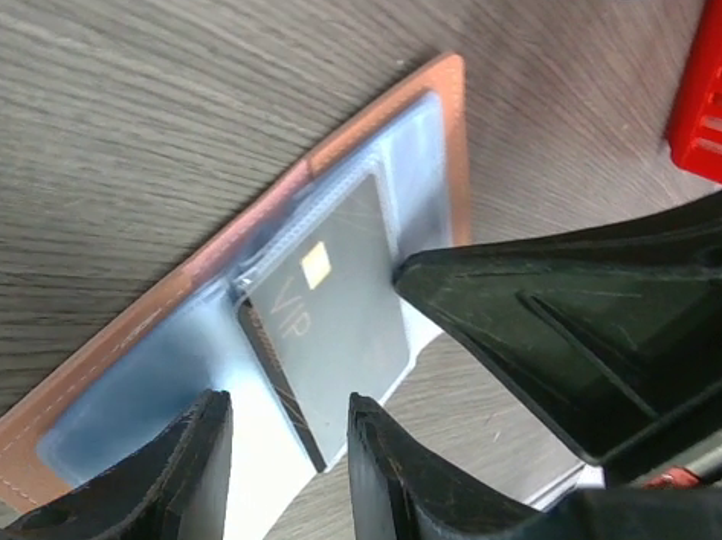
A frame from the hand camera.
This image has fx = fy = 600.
Are my fingertips within 0.06m of the black VIP card seen at (321, 319)?
Yes
